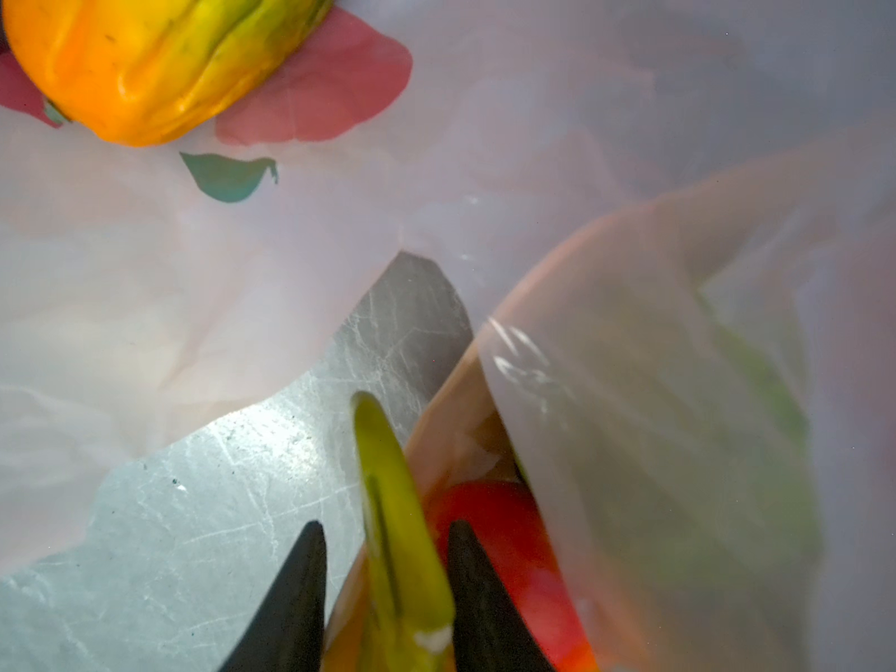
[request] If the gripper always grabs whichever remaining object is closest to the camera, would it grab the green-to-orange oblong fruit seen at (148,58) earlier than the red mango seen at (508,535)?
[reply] yes
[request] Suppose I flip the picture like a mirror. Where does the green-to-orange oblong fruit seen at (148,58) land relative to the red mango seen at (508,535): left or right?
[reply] right
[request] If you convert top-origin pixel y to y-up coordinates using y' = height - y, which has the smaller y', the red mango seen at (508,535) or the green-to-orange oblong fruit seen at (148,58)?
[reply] the red mango
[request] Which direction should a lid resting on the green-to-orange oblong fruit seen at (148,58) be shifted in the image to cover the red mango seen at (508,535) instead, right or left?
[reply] right
